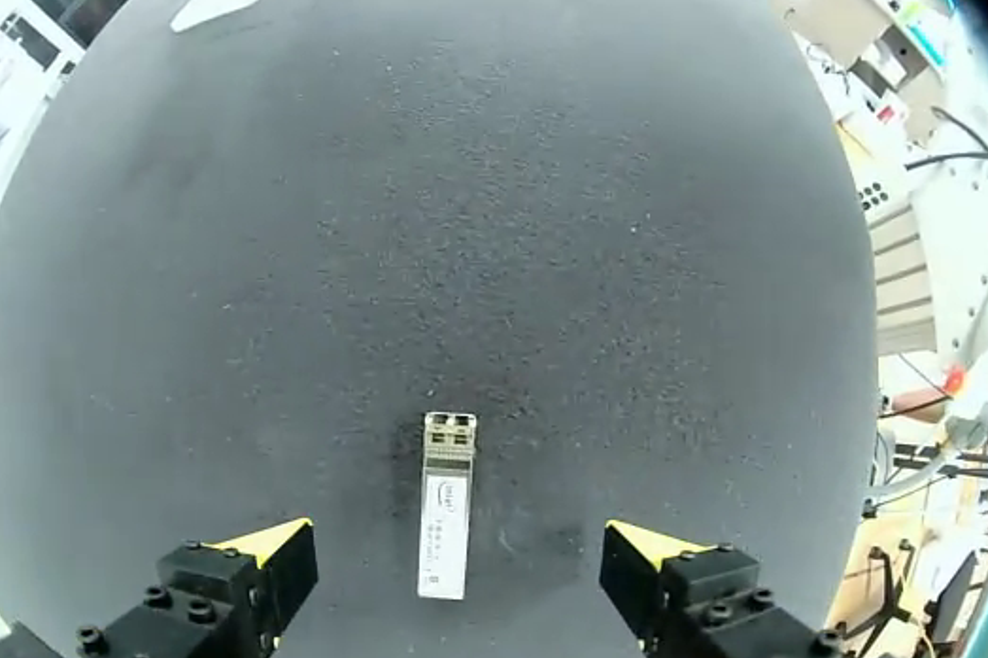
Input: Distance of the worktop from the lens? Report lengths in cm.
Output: 11.7 cm
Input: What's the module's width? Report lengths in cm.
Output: 1.4 cm
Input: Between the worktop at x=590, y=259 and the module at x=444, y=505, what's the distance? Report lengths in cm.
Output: 8.6 cm
